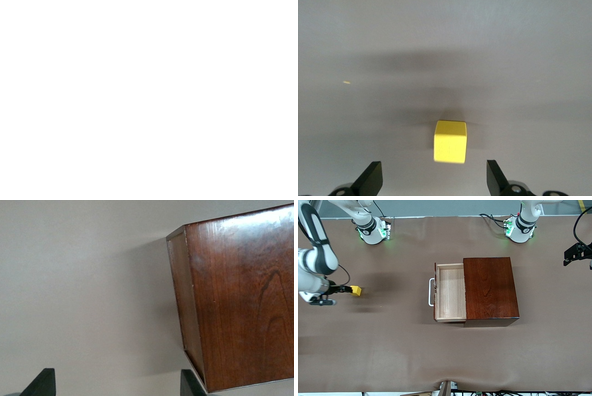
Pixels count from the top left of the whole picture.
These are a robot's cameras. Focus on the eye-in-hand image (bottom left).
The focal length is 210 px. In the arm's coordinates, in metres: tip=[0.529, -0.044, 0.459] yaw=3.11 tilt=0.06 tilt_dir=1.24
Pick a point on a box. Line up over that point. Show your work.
Box: at (250, 303)
Where the gripper would land: (130, 298)
Offset right in the picture ≈ 0.237 m
Offset up in the picture ≈ 0.015 m (as if seen from straight overhead; perspective puts the point's pixel below the landing spot)
Picture right, in the arm's axes = (cos(yaw), sin(yaw)) = (cos(3.11), sin(3.11)) = (-1.000, 0.032)
Picture up, in the arm's axes = (-sin(yaw), cos(yaw)) = (-0.032, -1.000)
Move = offset right × picture right + offset up × picture up = 0.237 × (-1.000, 0.032) + 0.015 × (-0.032, -1.000) = (-0.237, -0.007) m
New position = tip + move = (0.529, -0.044) + (-0.237, -0.007) = (0.292, -0.051) m
Distance to move = √((-0.237)² + (-0.007)²) = 0.237 m
Already lined up (within 0.02 m)? 0.237 ≥ 0.02, so no
